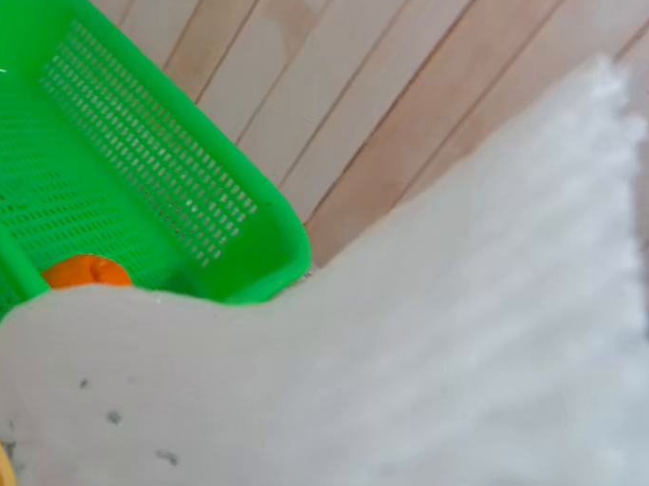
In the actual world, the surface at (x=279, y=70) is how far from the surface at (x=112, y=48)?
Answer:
Approximately 213 mm.
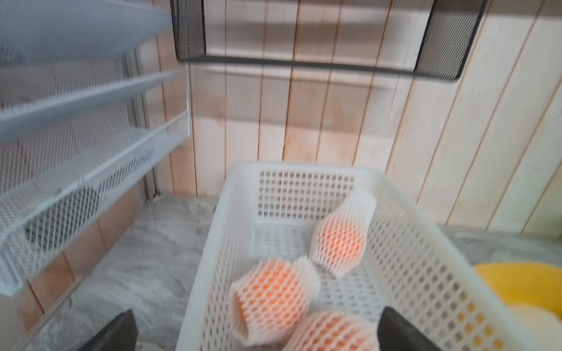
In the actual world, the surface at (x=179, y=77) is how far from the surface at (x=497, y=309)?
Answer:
Approximately 489 mm.
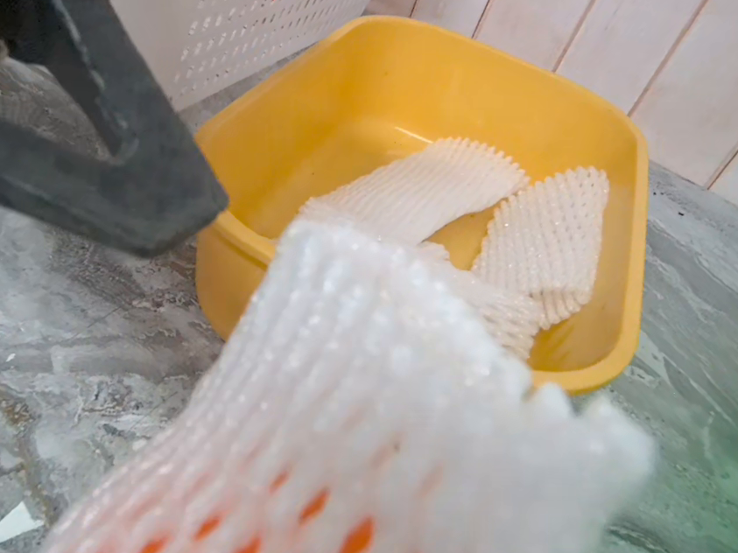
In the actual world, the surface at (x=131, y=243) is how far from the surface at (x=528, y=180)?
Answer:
Approximately 302 mm.
